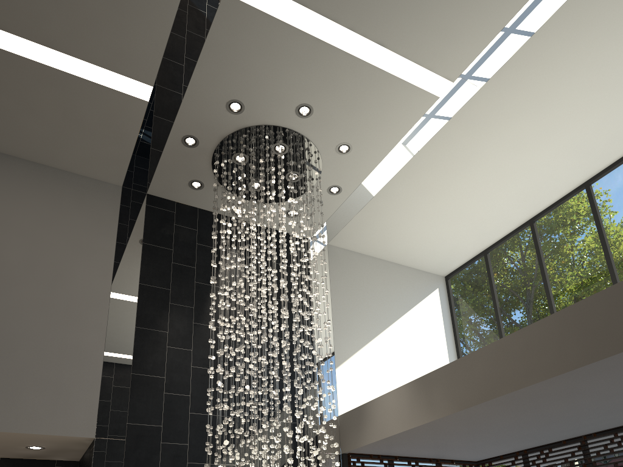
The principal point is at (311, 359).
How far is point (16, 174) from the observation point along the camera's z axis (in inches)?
230

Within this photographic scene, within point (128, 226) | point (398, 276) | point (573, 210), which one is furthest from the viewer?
point (398, 276)

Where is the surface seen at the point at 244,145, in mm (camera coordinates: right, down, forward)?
(-749, -2404, 5895)

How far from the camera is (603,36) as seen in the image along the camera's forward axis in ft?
15.9

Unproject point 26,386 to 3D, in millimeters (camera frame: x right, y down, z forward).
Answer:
(-2806, 266, 5164)

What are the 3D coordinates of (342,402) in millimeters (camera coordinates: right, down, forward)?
(407, 575, 6944)

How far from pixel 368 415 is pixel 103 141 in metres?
4.28

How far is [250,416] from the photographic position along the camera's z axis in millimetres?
4880

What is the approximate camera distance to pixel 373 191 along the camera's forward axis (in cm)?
673

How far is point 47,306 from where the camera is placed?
5.52 metres

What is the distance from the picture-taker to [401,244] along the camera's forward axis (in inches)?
311

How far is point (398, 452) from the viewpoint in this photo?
674 cm

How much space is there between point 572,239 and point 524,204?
793mm

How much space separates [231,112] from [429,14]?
211 centimetres

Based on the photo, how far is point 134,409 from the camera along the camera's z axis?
5601mm

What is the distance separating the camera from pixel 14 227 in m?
5.64

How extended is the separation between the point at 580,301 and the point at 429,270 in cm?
478

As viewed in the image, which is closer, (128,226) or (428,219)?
(128,226)

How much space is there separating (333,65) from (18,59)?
2.90 metres

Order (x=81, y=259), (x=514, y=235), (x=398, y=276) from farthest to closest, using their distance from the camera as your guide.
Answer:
(x=398, y=276)
(x=514, y=235)
(x=81, y=259)

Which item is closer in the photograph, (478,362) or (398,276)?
(478,362)

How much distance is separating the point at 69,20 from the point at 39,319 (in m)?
2.76

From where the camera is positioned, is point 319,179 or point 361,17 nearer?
point 361,17
